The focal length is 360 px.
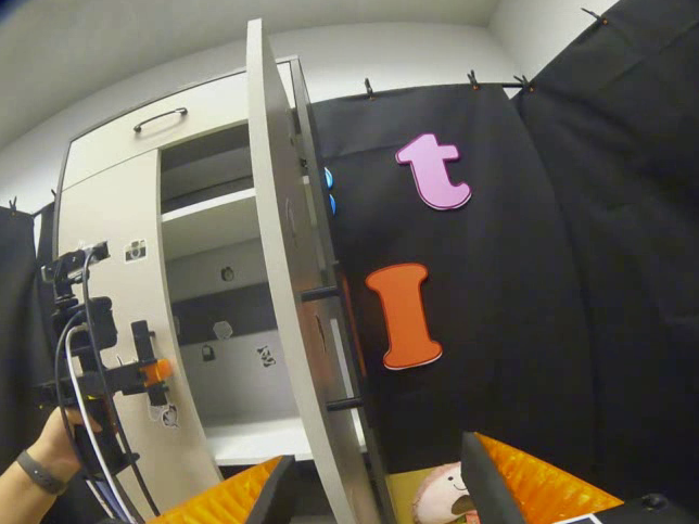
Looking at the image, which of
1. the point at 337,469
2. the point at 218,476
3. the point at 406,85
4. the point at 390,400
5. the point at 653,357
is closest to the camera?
the point at 337,469

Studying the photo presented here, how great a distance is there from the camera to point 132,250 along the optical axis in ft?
1.543

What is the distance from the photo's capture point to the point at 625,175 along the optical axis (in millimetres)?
628

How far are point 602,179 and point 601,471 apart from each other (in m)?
0.913

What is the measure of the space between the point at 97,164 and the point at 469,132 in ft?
3.135

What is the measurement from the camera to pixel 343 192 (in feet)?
3.031

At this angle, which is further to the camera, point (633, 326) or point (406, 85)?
point (406, 85)

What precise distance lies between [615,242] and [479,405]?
599mm

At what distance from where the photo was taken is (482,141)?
92.0 centimetres

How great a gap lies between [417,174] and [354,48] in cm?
72.7

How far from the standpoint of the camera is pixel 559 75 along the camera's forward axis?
0.773m

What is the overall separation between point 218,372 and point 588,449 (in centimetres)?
104.5

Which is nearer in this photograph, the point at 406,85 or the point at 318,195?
the point at 318,195

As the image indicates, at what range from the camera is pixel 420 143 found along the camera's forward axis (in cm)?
93.9

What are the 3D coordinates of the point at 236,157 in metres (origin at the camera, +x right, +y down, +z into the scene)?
(-0.227, -0.242, 0.646)

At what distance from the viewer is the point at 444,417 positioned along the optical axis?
2.612 ft

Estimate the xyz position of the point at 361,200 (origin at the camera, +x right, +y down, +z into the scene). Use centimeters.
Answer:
(3.2, -18.9, 91.7)

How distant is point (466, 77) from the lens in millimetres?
1048

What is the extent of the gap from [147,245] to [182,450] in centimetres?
36.1

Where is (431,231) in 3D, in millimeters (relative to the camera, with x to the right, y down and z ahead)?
(212, -93, 887)

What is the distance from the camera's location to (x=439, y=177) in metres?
0.912

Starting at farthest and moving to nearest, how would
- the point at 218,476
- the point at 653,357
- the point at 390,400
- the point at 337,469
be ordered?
1. the point at 390,400
2. the point at 653,357
3. the point at 218,476
4. the point at 337,469

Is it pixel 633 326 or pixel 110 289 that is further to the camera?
pixel 633 326
